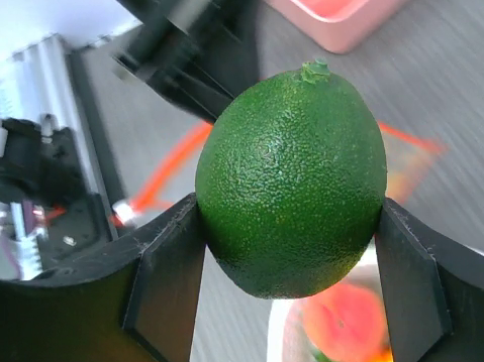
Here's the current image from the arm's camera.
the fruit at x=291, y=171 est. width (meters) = 0.064
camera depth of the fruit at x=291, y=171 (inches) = 4.4
